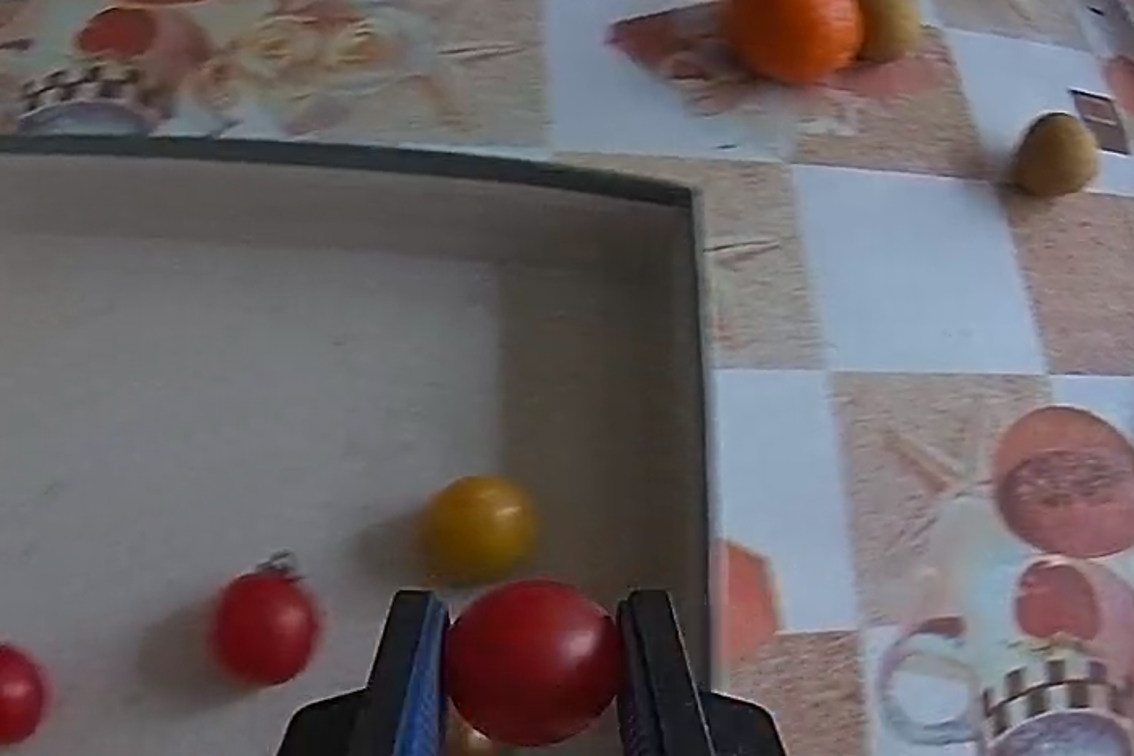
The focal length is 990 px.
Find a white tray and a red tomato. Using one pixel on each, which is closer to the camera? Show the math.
White tray: pixel (63, 380), depth ≈ 21.4 cm
Red tomato: pixel (528, 657), depth ≈ 11.1 cm
Compare the depths: 11.1 < 21.4
Answer: red tomato
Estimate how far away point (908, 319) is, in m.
0.244
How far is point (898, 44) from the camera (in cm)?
27.1
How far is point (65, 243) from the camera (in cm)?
23.0
